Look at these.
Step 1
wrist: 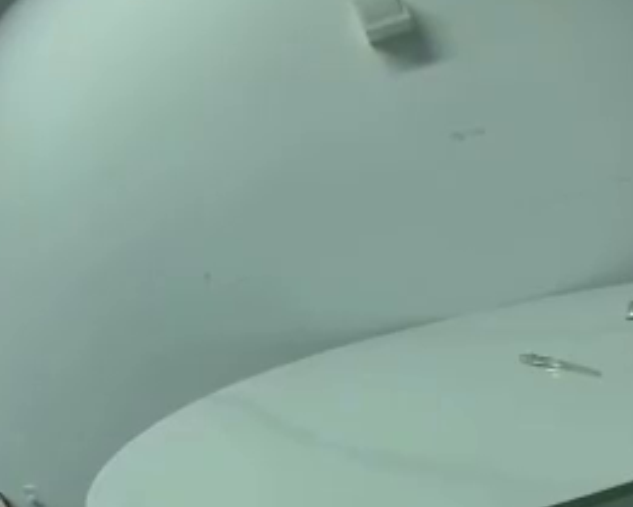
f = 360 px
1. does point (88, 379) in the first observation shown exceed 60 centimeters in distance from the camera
yes
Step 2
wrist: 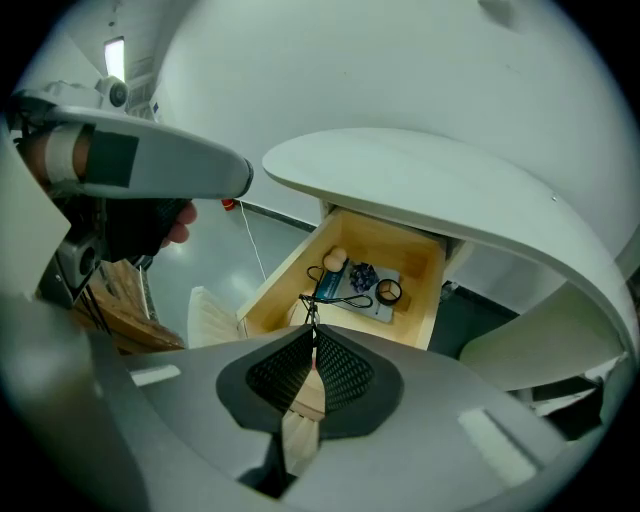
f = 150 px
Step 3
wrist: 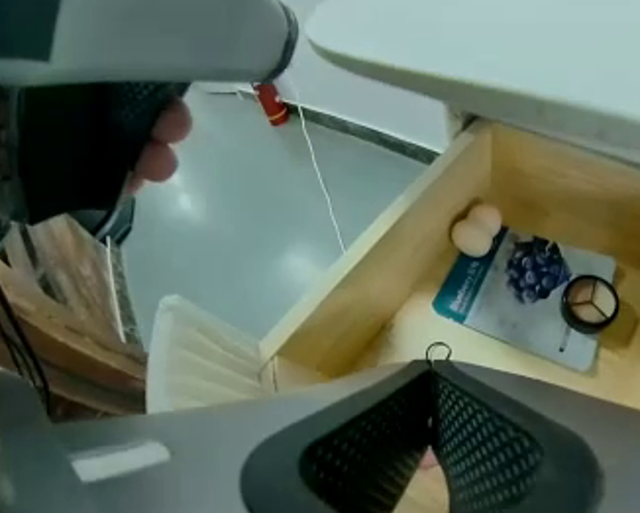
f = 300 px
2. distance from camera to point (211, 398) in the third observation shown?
roughly 15.7 centimeters
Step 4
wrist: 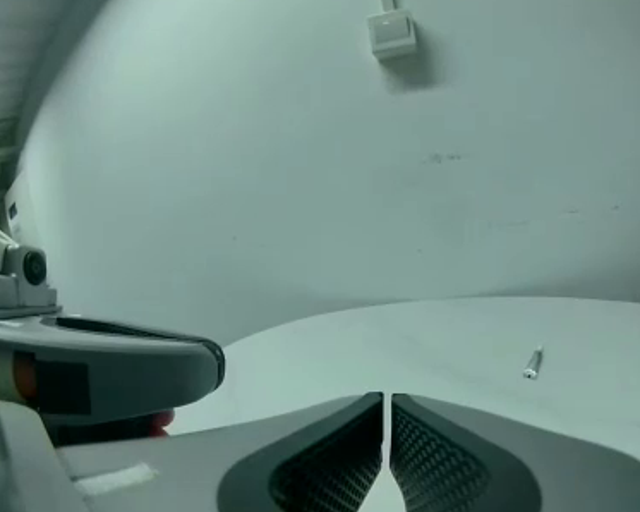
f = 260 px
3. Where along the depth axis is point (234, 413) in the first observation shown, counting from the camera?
roughly 43.0 centimeters
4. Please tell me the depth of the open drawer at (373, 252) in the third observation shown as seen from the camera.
roughly 21.6 centimeters
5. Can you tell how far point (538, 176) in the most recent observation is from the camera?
roughly 38.5 centimeters
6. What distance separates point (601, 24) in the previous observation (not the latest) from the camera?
roughly 4.8 centimeters
